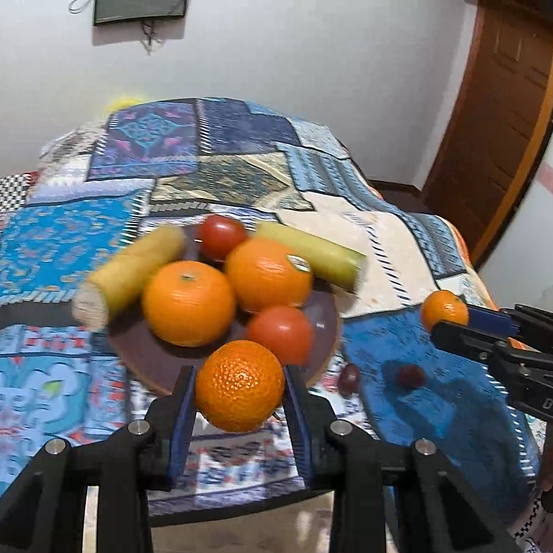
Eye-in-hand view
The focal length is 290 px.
width across the mandarin: 3.7 cm
the mandarin at x=240, y=385 / the plate at x=327, y=322 distance: 15.1 cm
